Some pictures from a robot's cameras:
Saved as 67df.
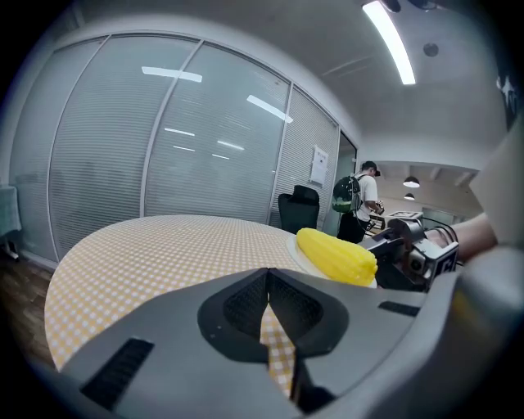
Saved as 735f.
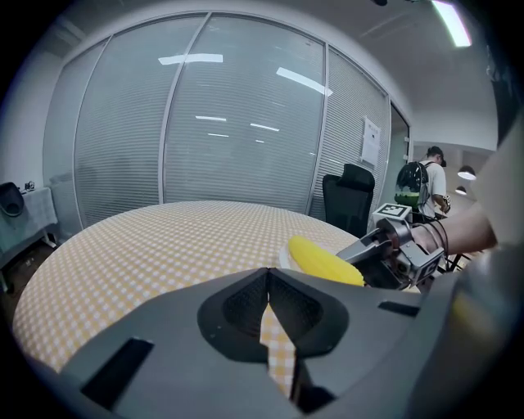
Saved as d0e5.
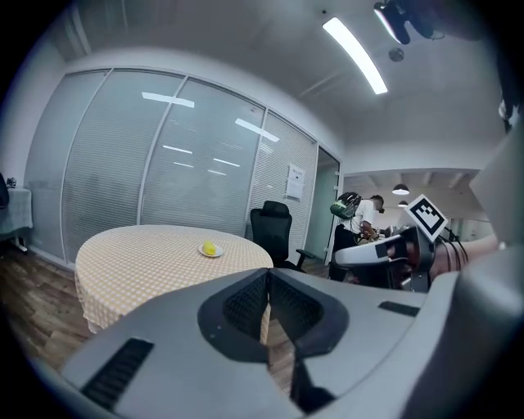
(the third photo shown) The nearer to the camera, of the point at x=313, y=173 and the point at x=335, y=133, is the point at x=313, y=173.
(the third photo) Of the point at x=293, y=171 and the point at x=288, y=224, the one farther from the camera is the point at x=293, y=171.
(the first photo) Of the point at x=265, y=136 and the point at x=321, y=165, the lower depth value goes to the point at x=265, y=136.
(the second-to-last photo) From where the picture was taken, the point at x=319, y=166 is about 0.904 m away.
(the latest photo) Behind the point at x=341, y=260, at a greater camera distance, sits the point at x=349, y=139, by 2.299 m.
